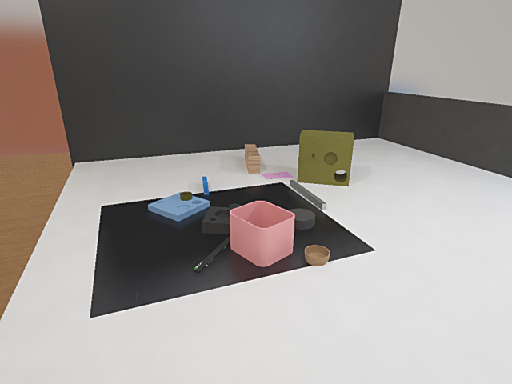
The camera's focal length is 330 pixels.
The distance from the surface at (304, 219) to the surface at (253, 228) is 0.170 meters.
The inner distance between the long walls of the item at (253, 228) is 0.080 meters.
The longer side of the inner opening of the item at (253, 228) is 0.091 meters.
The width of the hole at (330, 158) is 0.036 meters.
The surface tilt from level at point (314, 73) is 90 deg.
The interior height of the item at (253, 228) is 0.069 meters.
